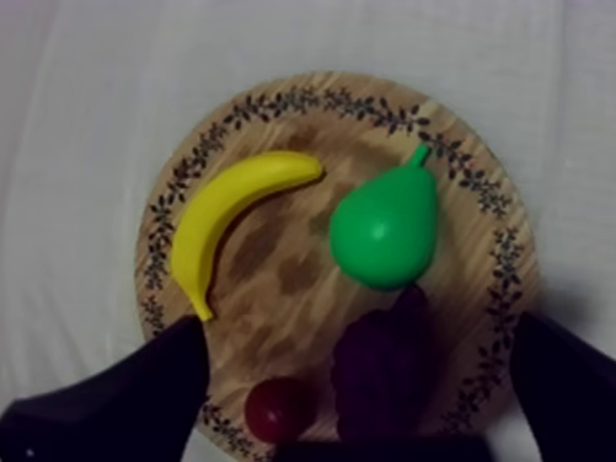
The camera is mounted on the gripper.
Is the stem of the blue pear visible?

The pear is green rather than blue, and its stem is visible.

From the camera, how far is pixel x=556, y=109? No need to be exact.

30 cm.

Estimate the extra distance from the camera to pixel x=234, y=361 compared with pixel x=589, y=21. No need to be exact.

My estimate is 9 cm.

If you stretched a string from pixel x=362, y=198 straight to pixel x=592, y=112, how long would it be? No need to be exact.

Close to 18 cm.

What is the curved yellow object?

The curved yellow object is a banana, apparently an artificial one.

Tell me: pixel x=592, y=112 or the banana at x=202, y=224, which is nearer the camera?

I'd say pixel x=592, y=112.

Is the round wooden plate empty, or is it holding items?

The round wooden plate is holding several items.

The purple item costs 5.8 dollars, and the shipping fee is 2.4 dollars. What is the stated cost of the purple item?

5.8 dollars

